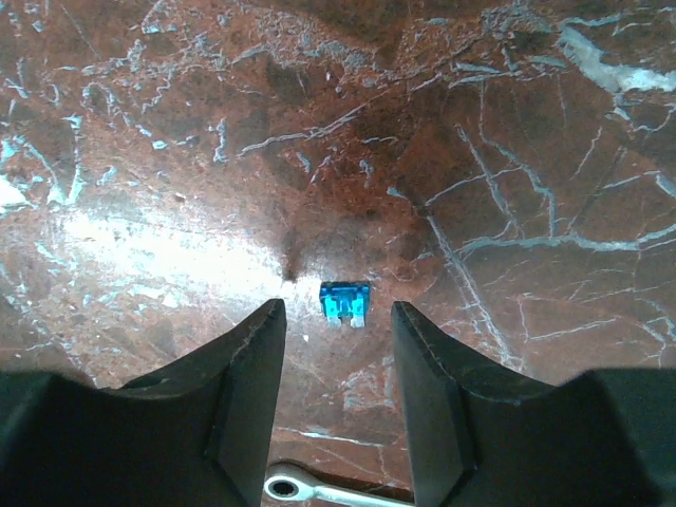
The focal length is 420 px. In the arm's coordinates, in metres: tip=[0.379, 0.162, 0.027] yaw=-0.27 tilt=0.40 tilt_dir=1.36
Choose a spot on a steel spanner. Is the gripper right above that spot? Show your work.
Steel spanner: at (289, 483)
Going straight down, the gripper lands at: (326, 292)
Offset right in the image ≈ -0.022 m
Offset up in the image ≈ -0.119 m
Image right, in the arm's axes = (cos(yaw), sin(yaw)) = (cos(-0.27), sin(-0.27)) = (0.964, -0.267)
Image up, in the arm's axes = (-sin(yaw), cos(yaw)) = (0.267, 0.964)
Move = offset right × image right + offset up × image up = -0.022 × (0.964, -0.267) + (-0.119) × (0.267, 0.964) = (-0.053, -0.109) m
Goal = tip + move = (0.379, 0.162) + (-0.053, -0.109) = (0.326, 0.053) m
Length of the move = √((-0.053)² + (-0.109)²) = 0.121 m
Lined up (within 0.02 m)? 0.121 ≥ 0.02, so no
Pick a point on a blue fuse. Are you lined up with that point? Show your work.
Blue fuse: at (343, 300)
Going straight down, the gripper lands at: (326, 292)
Offset right in the image ≈ 0.007 m
Offset up in the image ≈ -0.003 m
Image right, in the arm's axes = (cos(yaw), sin(yaw)) = (cos(-0.27), sin(-0.27)) = (0.964, -0.267)
Image up, in the arm's axes = (-sin(yaw), cos(yaw)) = (0.267, 0.964)
Move = offset right × image right + offset up × image up = 0.007 × (0.964, -0.267) + (-0.003) × (0.267, 0.964) = (0.006, -0.005) m
Goal = tip + move = (0.379, 0.162) + (0.006, -0.005) = (0.385, 0.157) m
Length of the move = √(0.006² + (-0.005)²) = 0.008 m
Lined up (within 0.02 m)? 0.008 < 0.02, so yes
